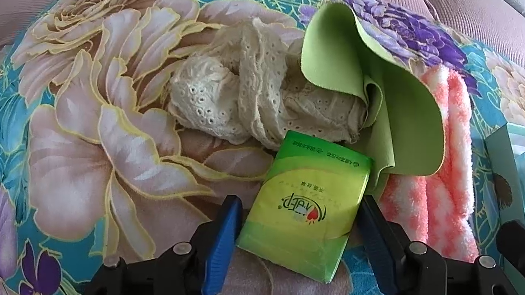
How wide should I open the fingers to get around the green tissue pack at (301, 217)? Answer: About 4.5 cm, judging by the image.
